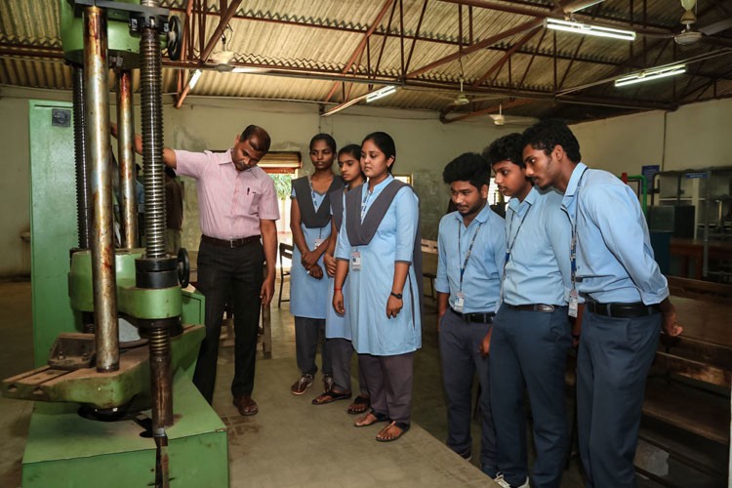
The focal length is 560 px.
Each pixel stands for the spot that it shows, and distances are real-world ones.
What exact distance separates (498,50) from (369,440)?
27.9ft

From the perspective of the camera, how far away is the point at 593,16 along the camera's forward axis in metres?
8.71

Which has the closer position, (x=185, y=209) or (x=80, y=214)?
(x=80, y=214)

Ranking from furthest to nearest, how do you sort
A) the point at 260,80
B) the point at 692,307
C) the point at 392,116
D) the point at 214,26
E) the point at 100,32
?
the point at 392,116, the point at 260,80, the point at 214,26, the point at 692,307, the point at 100,32

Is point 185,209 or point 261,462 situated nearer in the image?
point 261,462

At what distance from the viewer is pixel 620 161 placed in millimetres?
12562

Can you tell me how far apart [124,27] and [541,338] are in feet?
5.87

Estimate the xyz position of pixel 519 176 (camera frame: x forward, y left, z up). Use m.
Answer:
(2.41, -0.66, 0.29)

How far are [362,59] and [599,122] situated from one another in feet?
21.7

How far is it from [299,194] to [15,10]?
5.98 meters

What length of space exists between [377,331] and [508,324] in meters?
0.66

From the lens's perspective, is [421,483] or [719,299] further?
[719,299]

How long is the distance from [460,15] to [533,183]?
6.12 meters

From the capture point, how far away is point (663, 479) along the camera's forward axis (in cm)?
269

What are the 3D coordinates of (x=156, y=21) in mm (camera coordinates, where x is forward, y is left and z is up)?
(1332, 500, 530)

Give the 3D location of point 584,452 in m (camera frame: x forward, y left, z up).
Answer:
(2.26, -0.88, -0.84)

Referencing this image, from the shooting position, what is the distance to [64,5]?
4.95 ft

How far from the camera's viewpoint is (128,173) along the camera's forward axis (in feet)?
5.46

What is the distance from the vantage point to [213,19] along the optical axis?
7.73 m

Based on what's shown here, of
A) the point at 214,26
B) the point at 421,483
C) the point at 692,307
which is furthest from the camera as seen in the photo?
the point at 214,26

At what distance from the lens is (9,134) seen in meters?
9.15

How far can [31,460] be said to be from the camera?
123 centimetres

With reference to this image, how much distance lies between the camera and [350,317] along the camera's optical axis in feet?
9.40
